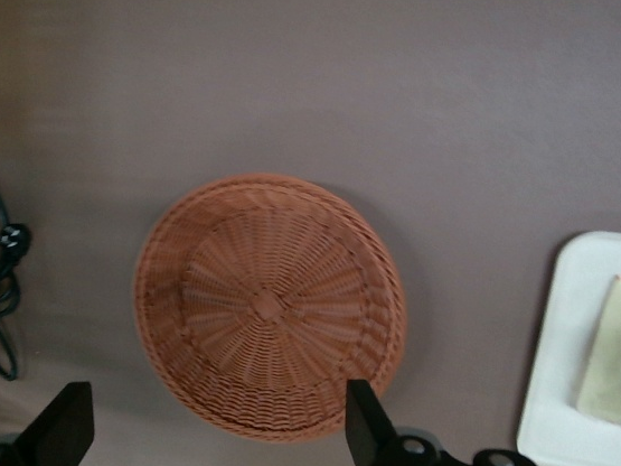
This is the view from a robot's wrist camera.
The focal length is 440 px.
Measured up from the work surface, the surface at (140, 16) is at 0 mm.
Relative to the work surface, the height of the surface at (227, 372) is 16 mm.
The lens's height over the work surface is 471 mm.
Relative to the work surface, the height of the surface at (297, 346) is 15 mm.
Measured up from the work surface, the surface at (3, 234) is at 25 mm.
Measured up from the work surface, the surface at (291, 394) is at 22 mm.
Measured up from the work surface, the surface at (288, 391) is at 20 mm.
